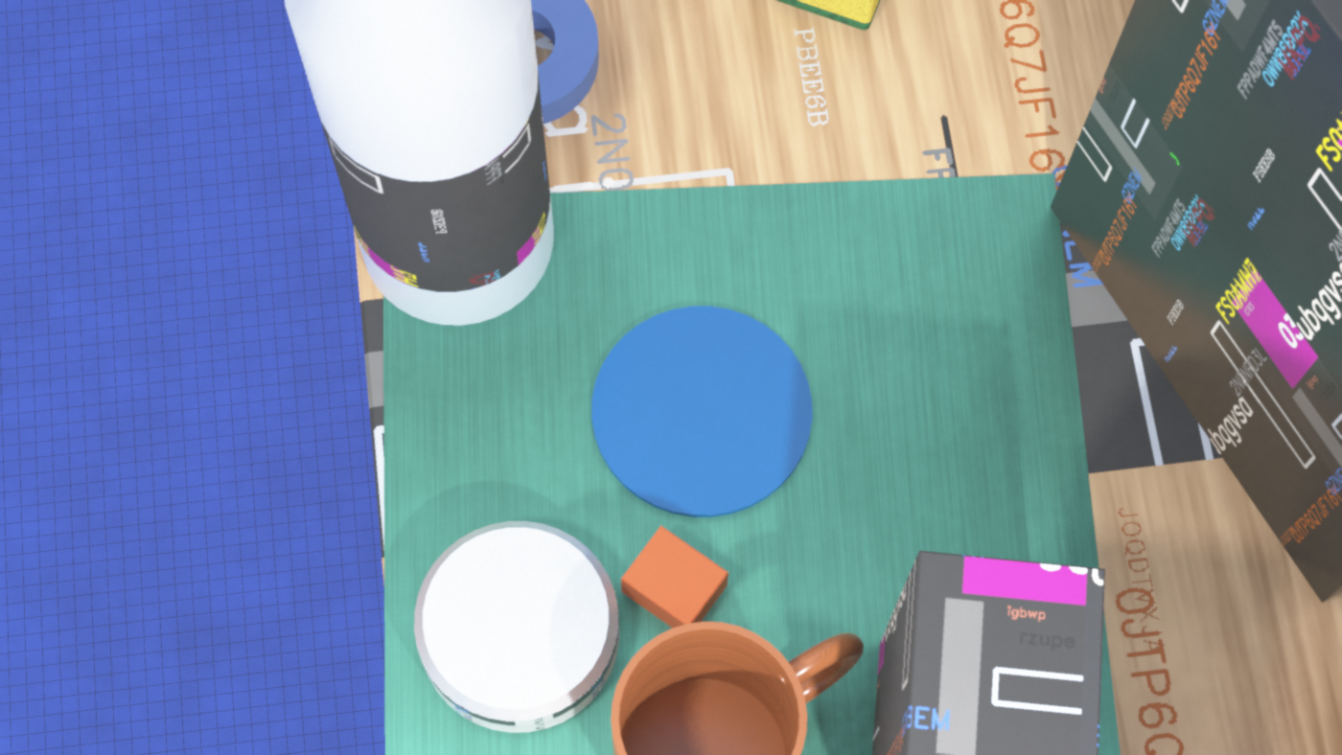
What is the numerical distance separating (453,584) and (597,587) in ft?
0.196

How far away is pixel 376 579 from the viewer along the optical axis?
1.862 metres

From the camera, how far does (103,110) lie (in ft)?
6.575

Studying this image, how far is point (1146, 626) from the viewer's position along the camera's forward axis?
3.195ft

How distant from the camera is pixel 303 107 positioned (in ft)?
6.583

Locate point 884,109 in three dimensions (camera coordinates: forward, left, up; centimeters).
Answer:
(105.6, -10.0, 12.5)

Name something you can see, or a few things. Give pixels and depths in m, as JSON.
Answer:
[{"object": "can", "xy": [517, 626], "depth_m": 0.935}, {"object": "block", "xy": [674, 580], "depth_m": 0.954}]

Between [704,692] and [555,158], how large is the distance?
10.23 inches

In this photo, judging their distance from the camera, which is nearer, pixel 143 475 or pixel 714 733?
pixel 714 733

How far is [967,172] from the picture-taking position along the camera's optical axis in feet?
3.429

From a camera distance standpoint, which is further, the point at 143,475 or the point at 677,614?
the point at 143,475

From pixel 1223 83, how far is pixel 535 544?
33.7cm

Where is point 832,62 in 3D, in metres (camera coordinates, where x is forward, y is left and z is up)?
(1.064, -0.076, 0.148)

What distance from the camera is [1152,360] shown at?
101.5 centimetres

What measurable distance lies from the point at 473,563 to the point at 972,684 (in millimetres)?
235

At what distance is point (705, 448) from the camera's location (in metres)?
0.994

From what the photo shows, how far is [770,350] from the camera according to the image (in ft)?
3.313

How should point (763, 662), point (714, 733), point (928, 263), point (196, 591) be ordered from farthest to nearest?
point (196, 591)
point (928, 263)
point (714, 733)
point (763, 662)
